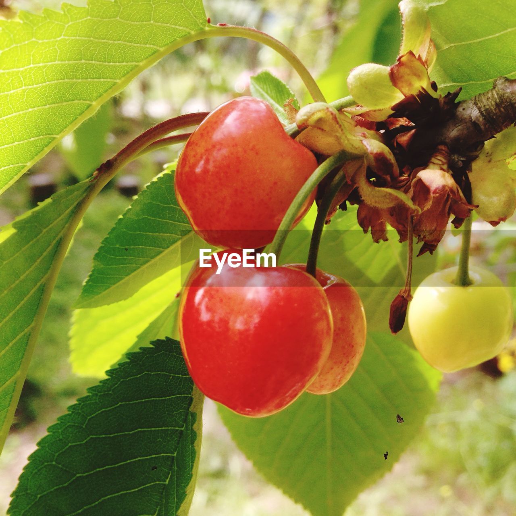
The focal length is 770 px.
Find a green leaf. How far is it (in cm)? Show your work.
Pixel: (141, 246)
Edges: (88, 307), (176, 200)
Size in the image = √((176 − 88)² + (307 − 200)²) = 139 px
Physical size ≈ 2.4 cm
Depth = focal length × physical size / size in the image = 770 × 2.4 / 139 = 13.3 cm
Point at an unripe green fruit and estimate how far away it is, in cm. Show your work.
Pixel: (460, 319)
Edges: (413, 340), (510, 296)
Size in the image = √((510 − 413)² + (340 − 296)²) = 107 px
Physical size ≈ 1.8 cm
Depth = focal length × physical size / size in the image = 770 × 1.8 / 107 = 13.0 cm
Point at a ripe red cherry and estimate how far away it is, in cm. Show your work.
Pixel: (253, 334)
Edges: (180, 306), (324, 360)
Size in the image = √((324 − 180)² + (360 − 306)²) = 154 px
Physical size ≈ 2.0 cm
Depth = focal length × physical size / size in the image = 770 × 2.0 / 154 = 10.0 cm
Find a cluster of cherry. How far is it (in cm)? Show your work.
Pixel: (258, 303)
Edges: (227, 102), (284, 406)
Size in the image = √((284 − 227)² + (406 − 102)²) = 309 px
Physical size ≈ 4.2 cm
Depth = focal length × physical size / size in the image = 770 × 4.2 / 309 = 10.5 cm
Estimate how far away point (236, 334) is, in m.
0.101
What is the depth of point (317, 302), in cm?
10.3
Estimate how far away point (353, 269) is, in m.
0.154
